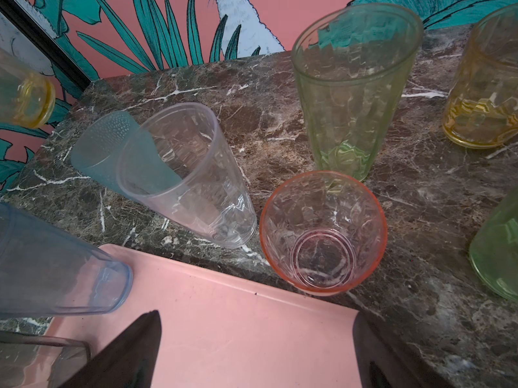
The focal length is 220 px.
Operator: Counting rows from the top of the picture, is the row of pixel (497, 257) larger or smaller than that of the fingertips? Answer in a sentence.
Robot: The row number is smaller for pixel (497, 257).
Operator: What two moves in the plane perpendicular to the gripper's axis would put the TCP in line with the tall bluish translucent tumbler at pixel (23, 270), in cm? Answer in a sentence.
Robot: To center the tall bluish translucent tumbler at pixel (23, 270) on the tool axis, the gripper moves 17.9 cm to the left and 3.4 cm down.
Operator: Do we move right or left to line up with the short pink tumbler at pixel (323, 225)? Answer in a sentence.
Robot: The short pink tumbler at pixel (323, 225) is positioned to the gripper's right.
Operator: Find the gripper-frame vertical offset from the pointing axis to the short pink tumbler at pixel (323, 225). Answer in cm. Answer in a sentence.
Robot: The up/down offset of the short pink tumbler at pixel (323, 225) from the tool axis, in gripper coordinates, is 3.8 cm down.
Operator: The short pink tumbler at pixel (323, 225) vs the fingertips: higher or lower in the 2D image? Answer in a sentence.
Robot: In the 2D image, the short pink tumbler at pixel (323, 225) appears higher than the fingertips.
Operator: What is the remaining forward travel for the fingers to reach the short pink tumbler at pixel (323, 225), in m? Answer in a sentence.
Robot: In the pointing direction, the distance still to close between the jaws and the short pink tumbler at pixel (323, 225) is 0.133 m.
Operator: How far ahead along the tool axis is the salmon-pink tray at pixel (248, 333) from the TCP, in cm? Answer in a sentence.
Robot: Looking down the gripper's axis, the fingertips are behind the salmon-pink tray at pixel (248, 333) by 7.4 cm.
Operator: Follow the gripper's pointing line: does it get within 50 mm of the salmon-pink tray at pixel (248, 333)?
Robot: nope
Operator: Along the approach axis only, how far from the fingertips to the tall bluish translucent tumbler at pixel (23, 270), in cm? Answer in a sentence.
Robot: The along-axis distance from the fingertips to the tall bluish translucent tumbler at pixel (23, 270) works out to 7.0 cm.
